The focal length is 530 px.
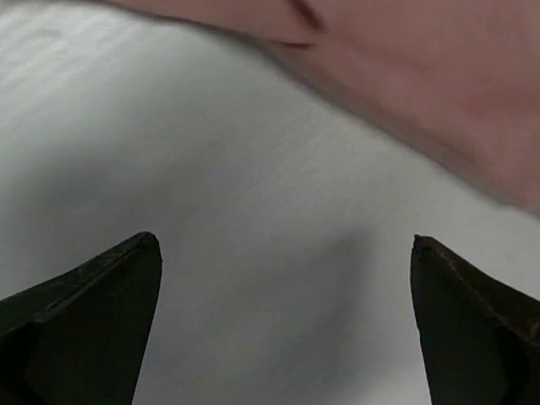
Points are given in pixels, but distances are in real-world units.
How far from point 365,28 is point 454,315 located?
104 mm

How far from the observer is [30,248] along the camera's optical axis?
0.535 feet

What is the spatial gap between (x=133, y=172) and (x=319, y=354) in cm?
9.4

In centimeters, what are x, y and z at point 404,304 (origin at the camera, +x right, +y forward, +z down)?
(5.1, 20.0, 3.9)

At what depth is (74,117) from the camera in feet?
0.52

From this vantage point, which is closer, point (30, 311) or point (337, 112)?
point (30, 311)

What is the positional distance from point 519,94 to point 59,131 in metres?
0.16

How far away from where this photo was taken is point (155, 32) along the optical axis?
6.17 inches

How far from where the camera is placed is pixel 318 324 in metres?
0.19

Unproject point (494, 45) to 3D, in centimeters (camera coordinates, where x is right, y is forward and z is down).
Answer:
(8.1, 18.4, -5.7)

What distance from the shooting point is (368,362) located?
0.662 feet

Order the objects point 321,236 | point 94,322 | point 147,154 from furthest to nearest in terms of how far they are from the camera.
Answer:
point 321,236, point 147,154, point 94,322

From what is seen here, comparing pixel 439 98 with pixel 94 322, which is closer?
pixel 94 322

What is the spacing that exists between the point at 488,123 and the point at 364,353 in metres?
0.10

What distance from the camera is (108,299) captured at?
0.11 meters

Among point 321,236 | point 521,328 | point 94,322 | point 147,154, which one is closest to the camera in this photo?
point 521,328

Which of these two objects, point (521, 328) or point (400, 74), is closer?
point (521, 328)

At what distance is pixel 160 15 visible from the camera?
156 mm

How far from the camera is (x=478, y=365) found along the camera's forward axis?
89 millimetres

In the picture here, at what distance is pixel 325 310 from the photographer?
0.19m

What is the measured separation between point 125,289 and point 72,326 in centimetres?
2.7

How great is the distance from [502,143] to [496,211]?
0.03 meters

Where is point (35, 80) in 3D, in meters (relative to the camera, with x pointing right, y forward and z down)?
(-0.066, 0.152, -0.035)
